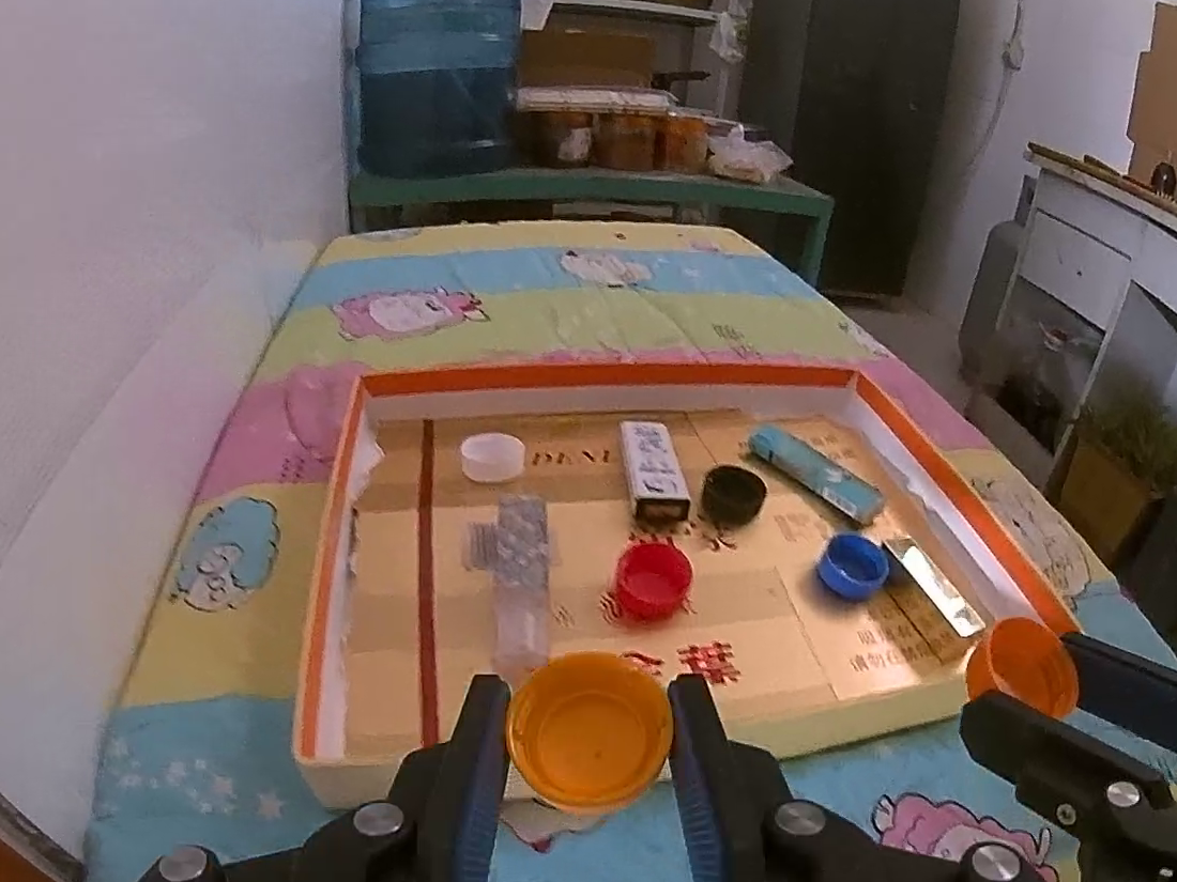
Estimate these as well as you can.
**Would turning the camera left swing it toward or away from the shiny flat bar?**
away from

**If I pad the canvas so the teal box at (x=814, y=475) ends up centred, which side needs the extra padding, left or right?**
right

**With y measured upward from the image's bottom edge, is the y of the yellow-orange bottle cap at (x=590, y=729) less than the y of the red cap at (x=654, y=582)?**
yes

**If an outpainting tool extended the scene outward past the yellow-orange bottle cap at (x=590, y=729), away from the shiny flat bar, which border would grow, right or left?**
left

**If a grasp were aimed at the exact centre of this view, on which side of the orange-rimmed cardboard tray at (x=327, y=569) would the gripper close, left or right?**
right

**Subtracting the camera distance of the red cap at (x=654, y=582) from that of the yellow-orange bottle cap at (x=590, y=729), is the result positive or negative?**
negative

